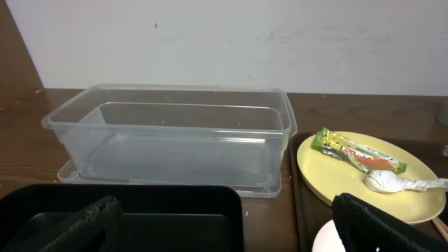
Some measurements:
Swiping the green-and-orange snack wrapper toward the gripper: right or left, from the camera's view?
Left.
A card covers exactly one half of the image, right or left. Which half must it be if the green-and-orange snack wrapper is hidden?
Right.
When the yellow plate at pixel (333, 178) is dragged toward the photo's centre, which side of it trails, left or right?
Right.
